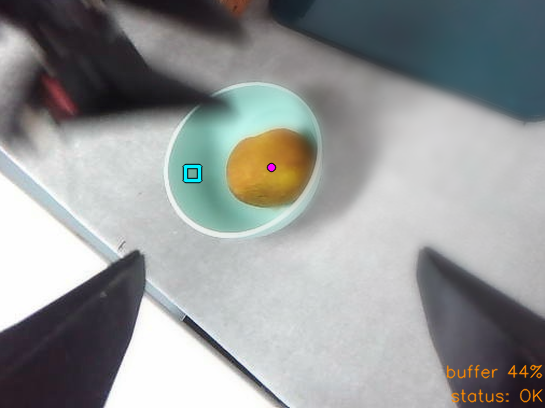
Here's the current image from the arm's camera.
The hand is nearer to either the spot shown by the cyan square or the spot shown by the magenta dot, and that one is the spot shown by the magenta dot.
